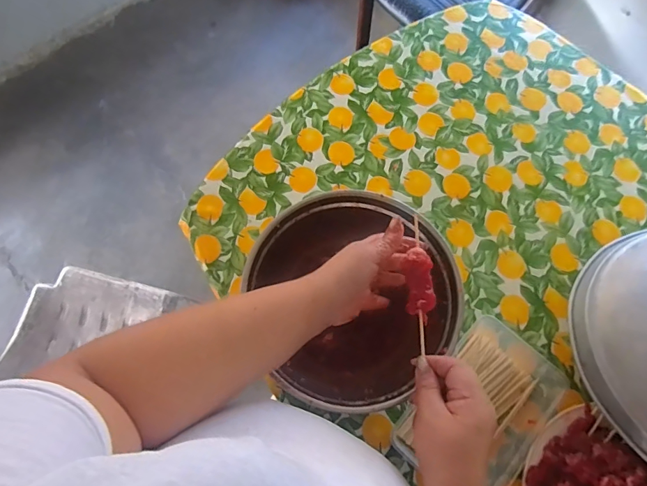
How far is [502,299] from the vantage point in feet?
2.210

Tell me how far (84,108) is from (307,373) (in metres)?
1.514

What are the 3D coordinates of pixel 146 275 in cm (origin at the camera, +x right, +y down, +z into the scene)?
(-61.1, 11.2, 144.2)

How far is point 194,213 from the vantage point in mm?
714

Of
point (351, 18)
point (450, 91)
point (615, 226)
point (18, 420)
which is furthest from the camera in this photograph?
point (351, 18)

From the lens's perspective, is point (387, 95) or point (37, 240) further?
point (37, 240)

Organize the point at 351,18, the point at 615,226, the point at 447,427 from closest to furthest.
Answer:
the point at 447,427 < the point at 615,226 < the point at 351,18

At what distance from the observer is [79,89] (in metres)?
1.640

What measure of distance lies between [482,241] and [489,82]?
321 millimetres

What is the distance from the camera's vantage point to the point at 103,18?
173.5cm

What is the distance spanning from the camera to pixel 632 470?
1.669ft

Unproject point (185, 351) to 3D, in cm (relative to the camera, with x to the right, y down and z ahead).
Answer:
(-11.4, 8.9, 34.6)

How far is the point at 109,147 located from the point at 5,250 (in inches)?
19.94

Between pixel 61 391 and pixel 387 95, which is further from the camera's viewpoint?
pixel 387 95

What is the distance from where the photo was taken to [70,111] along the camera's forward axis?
1.610m

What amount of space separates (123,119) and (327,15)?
90.6 cm

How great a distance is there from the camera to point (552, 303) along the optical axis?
668mm

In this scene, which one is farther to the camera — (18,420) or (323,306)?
(323,306)

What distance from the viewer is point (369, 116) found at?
77.3 centimetres

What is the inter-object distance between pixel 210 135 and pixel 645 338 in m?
1.444

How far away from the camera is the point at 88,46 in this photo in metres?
1.694

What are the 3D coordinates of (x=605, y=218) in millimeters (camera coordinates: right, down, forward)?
(482, -41, 716)

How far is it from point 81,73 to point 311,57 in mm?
914
